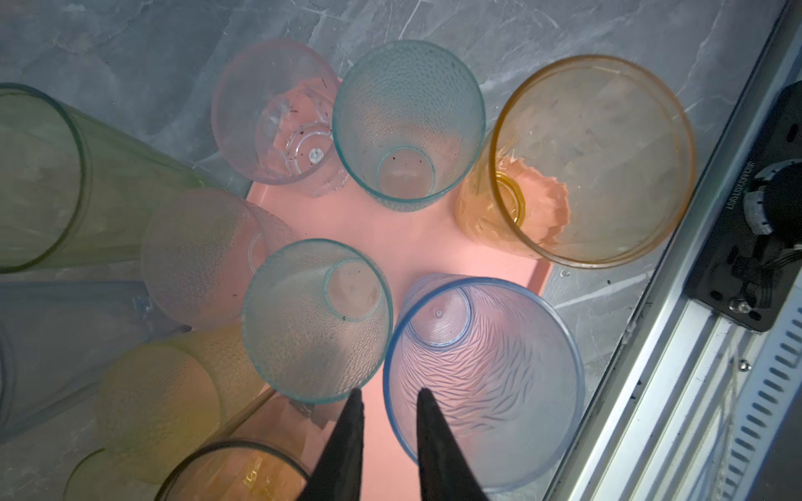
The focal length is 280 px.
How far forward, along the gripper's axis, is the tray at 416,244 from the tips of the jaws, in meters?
0.169 m
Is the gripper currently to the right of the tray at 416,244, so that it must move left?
Nope
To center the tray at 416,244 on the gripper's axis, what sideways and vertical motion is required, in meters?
0.022 m to the right, 0.027 m down
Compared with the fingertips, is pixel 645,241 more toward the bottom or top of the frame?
Top
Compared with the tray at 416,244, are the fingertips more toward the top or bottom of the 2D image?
Bottom
